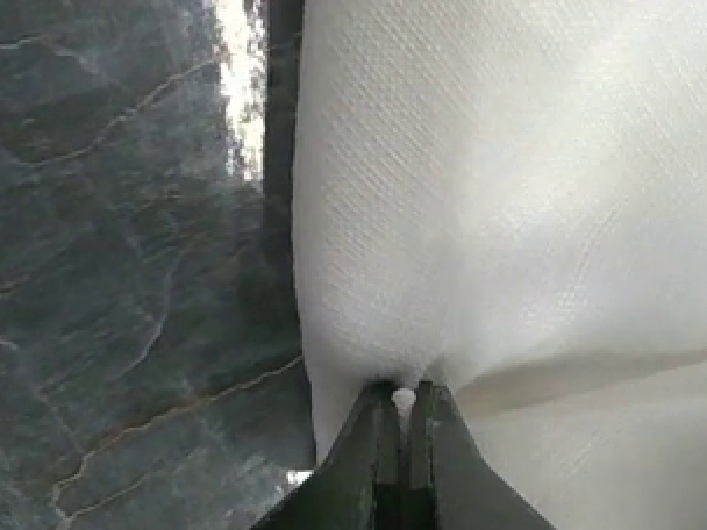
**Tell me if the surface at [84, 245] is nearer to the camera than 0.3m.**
Yes.

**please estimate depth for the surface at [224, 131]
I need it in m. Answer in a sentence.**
The distance between the lens and the surface at [224, 131] is 0.128m.

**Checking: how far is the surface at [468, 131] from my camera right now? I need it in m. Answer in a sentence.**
Relative to the camera, the surface at [468, 131] sits at a depth of 0.141m.

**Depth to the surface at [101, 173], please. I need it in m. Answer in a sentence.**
From the viewpoint of this photo, the surface at [101, 173] is 0.123m away.

